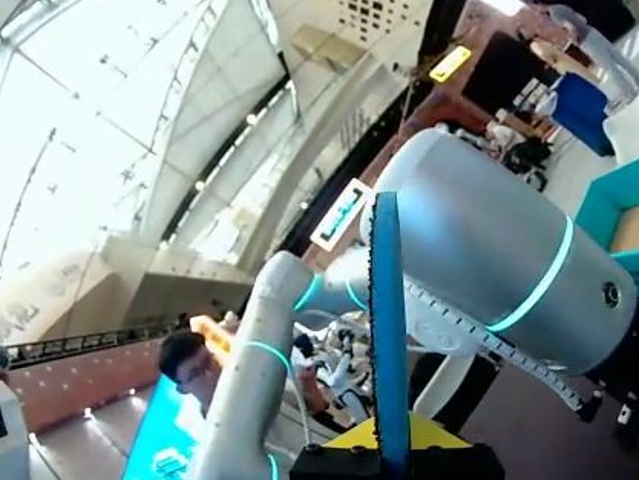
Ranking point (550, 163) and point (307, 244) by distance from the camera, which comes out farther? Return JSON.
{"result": "point (307, 244)"}
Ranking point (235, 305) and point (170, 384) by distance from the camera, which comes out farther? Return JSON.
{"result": "point (235, 305)"}
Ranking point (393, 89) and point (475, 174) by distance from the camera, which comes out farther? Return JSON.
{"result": "point (393, 89)"}
